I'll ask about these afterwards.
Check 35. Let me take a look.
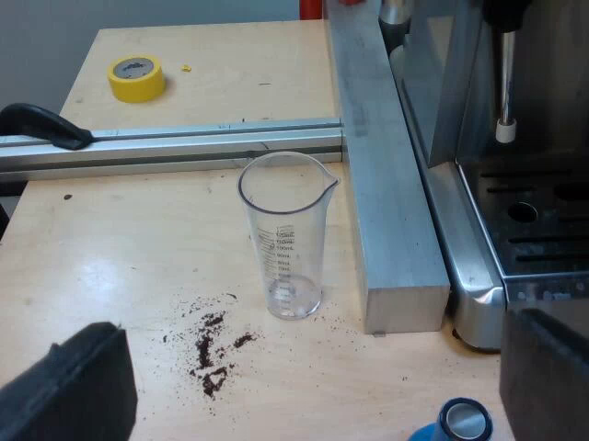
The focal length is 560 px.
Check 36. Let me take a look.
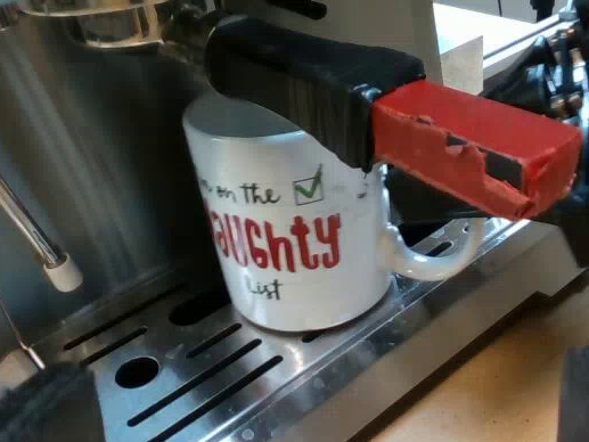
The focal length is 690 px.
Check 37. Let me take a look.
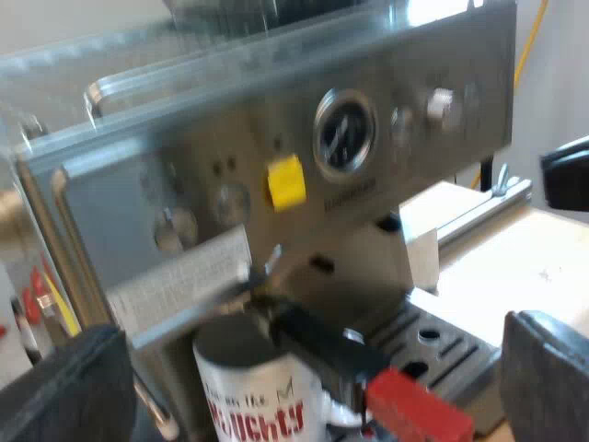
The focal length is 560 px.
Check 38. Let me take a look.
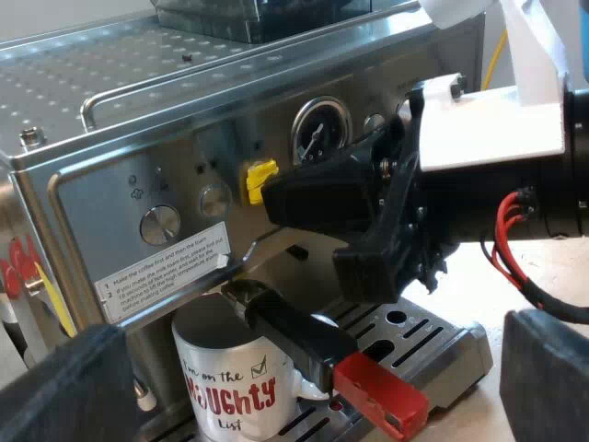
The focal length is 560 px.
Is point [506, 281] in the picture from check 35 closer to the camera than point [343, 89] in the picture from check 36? No
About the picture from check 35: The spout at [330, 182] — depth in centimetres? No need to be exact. 33
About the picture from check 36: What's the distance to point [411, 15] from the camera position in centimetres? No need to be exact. 42
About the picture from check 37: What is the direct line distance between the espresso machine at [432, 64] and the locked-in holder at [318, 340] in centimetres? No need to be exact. 17
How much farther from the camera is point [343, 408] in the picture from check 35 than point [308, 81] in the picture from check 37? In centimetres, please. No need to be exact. 8
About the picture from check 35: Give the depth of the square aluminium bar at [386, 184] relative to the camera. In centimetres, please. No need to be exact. 41
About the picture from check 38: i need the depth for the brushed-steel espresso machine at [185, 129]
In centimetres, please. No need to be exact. 25
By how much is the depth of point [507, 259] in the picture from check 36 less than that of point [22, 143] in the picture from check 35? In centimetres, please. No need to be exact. 16
